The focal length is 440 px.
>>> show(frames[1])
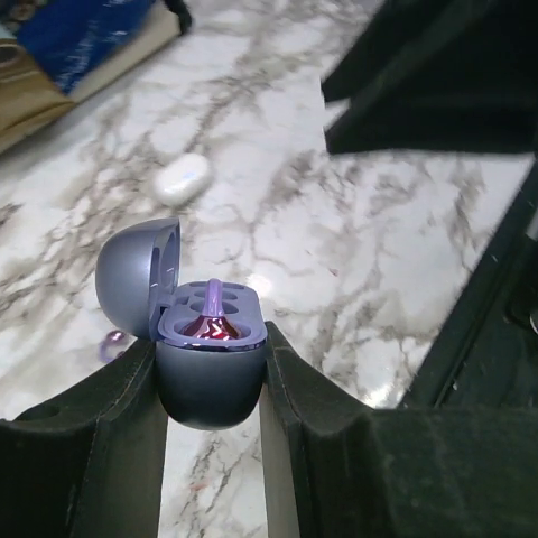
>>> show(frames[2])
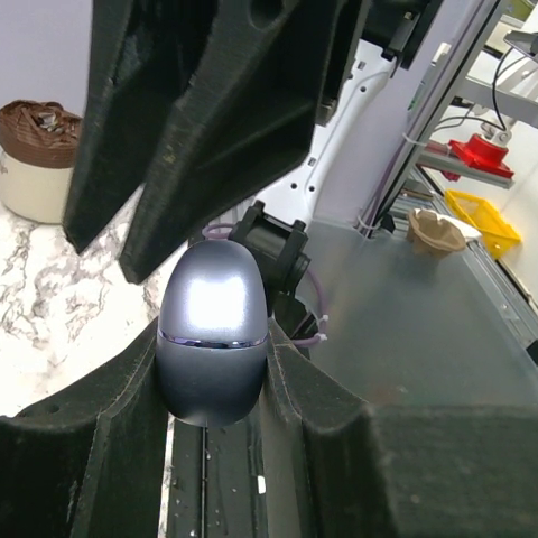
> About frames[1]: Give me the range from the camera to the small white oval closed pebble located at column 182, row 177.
Around 41.9 centimetres
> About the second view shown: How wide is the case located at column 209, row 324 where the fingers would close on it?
Around 2.9 centimetres
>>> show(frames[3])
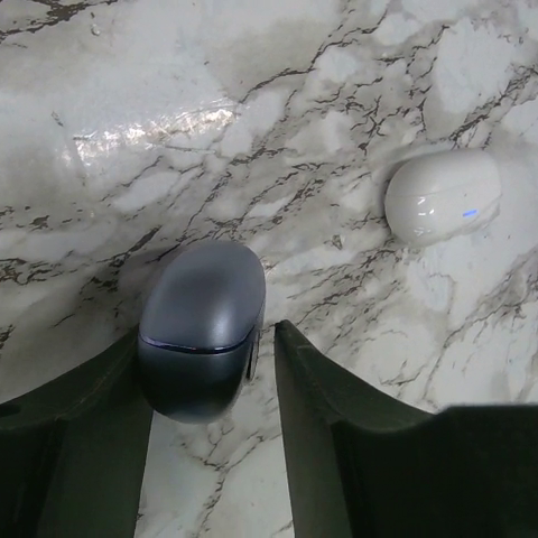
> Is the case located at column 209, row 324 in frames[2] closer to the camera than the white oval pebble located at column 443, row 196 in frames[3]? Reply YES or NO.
YES
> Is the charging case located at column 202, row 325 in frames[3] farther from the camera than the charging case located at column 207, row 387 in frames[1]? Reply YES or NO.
YES
